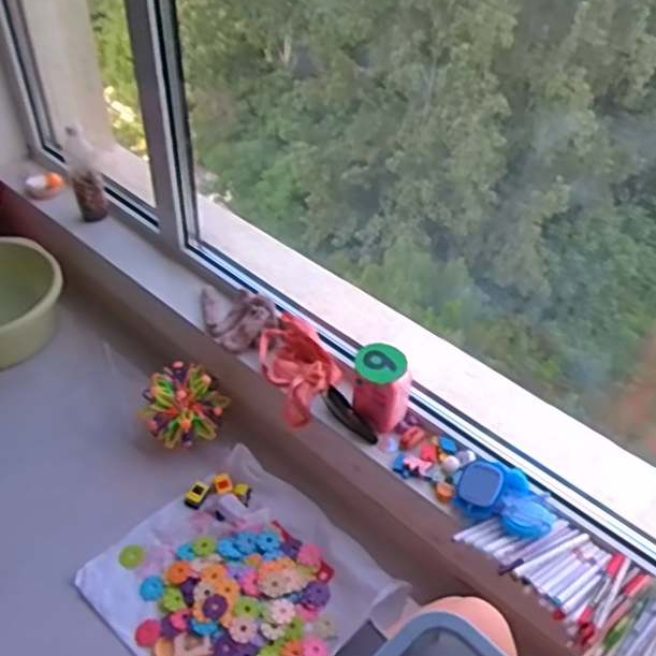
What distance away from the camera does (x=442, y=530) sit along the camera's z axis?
112.3 centimetres

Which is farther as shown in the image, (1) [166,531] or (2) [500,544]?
(1) [166,531]

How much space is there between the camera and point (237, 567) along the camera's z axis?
112.9 cm

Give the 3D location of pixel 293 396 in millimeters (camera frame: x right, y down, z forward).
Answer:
(-66, 133, 1225)

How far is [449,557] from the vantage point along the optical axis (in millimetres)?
1117

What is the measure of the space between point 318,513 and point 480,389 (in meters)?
0.407

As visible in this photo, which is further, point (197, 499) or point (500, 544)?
point (197, 499)

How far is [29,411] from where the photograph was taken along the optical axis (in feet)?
4.579

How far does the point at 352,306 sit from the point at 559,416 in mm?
516

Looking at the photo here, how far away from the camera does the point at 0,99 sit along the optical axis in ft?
6.045

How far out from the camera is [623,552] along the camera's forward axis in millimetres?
976

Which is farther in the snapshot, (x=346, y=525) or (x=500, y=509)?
(x=346, y=525)

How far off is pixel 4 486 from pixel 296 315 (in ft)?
2.262

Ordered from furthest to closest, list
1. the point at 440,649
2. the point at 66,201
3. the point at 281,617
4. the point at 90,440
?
the point at 66,201 > the point at 90,440 > the point at 281,617 > the point at 440,649

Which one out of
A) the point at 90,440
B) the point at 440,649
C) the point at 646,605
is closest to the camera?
the point at 440,649

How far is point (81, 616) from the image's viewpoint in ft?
3.775

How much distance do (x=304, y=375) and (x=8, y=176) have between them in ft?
4.149

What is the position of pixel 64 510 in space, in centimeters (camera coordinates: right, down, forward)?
(-51.5, 35.9, 125.4)

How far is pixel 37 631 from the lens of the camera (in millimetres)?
1132

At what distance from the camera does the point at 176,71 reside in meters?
1.304

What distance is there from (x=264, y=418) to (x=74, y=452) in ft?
1.356

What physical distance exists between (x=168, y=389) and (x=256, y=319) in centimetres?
22.9

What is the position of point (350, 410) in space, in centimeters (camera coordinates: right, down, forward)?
(4.4, 16.1, 123.3)
